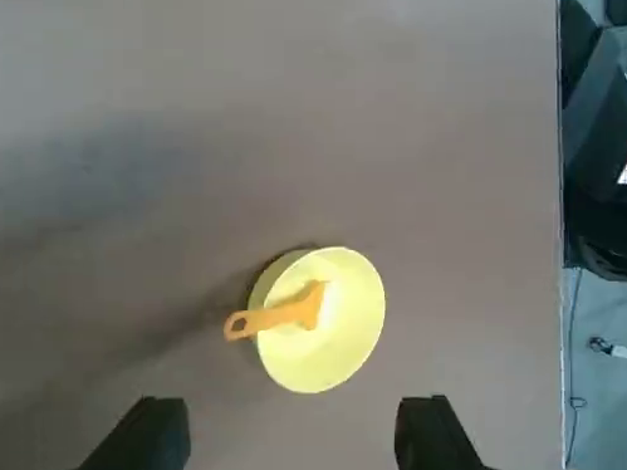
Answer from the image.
**Question:** Could you check if the table near (111, 37) is closer to the camera than 52 centimeters? True or false?
**Answer:** True

**Question:** From the camera, how far is the point at (109, 196)?
**Answer:** Approximately 32.3 centimeters

**Question:** Check which of the point at (390, 358) and the point at (288, 221) is farther from the camera.
**Answer:** The point at (390, 358)

**Question:** Tell me the distance from the viewpoint to the point at (200, 343).
**Answer:** Approximately 37.4 centimeters

**Question:** How far is the point at (606, 16) from me, looking through this camera?
**Answer:** Approximately 179.7 centimeters

**Question:** which is deeper the point at (597, 184) or the point at (491, 385)
**Answer:** The point at (597, 184)

